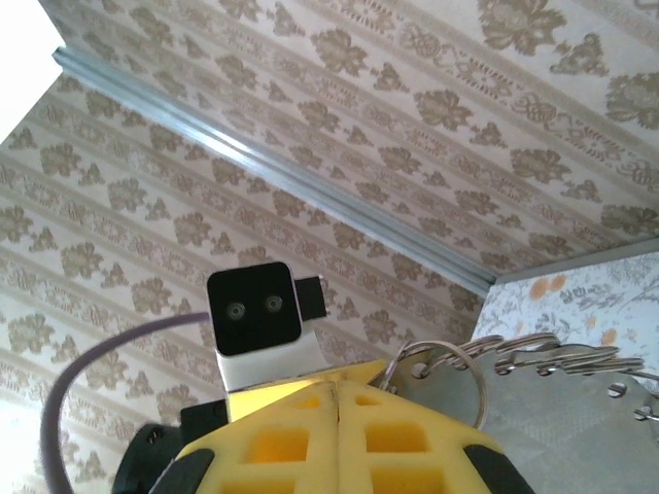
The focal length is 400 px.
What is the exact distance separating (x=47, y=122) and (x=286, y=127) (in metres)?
0.464

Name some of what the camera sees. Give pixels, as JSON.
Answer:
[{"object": "keyring", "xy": [454, 376]}]

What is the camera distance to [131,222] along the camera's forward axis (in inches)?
29.11

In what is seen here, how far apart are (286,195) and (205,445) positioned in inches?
29.89

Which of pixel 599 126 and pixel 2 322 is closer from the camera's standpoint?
pixel 599 126

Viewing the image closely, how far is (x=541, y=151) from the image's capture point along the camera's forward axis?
18.08 inches

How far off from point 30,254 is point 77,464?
1.187 feet

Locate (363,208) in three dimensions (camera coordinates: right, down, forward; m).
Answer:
(0.062, -0.076, 0.801)

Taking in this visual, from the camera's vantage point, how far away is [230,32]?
516 millimetres

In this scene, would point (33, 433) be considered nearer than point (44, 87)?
Yes

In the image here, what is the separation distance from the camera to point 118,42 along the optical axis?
66.2 cm

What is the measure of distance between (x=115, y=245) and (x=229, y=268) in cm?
20.6

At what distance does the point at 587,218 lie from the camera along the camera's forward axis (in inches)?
20.80

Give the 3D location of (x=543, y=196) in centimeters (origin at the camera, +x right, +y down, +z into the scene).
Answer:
(27.9, -6.7, 52.9)

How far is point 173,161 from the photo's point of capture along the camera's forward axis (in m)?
0.778

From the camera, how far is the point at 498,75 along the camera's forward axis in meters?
0.394

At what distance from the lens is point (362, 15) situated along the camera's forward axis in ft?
1.324

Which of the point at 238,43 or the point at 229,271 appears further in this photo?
the point at 238,43
